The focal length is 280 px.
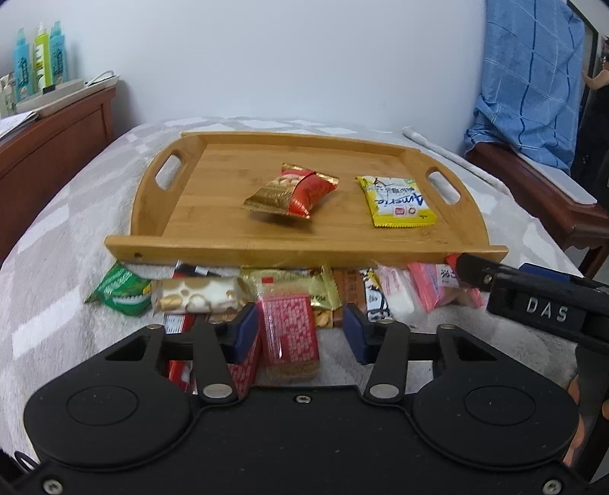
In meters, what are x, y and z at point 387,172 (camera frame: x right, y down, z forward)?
(0.118, -0.096, 0.378)

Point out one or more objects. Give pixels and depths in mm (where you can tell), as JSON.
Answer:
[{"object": "grey checked blanket", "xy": [57, 228]}, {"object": "yellow packet", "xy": [396, 200], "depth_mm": 289}, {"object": "red printed packet", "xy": [290, 335], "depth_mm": 163}, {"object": "wooden tray", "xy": [213, 239]}, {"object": "red-and-gold snack bag", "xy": [293, 188], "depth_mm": 242}]

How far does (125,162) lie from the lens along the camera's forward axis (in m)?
0.37

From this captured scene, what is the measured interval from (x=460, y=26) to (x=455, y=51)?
0.259 ft

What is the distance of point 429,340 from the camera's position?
9.0 cm

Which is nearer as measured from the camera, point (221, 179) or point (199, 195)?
point (199, 195)

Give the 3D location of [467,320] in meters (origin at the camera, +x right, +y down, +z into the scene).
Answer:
(0.143, 0.069, 0.212)

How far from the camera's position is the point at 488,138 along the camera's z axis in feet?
2.03

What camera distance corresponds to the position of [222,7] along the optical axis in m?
0.46

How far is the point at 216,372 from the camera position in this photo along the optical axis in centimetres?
6.8

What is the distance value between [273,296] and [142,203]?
0.15 m

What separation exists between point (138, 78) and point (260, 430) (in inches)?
30.69

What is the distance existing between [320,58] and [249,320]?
656mm

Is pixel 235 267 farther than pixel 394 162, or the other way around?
pixel 394 162

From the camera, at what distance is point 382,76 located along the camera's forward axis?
0.61 meters

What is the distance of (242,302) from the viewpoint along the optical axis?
0.18 metres

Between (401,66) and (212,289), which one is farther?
(401,66)

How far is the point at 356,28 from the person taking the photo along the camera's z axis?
525 millimetres
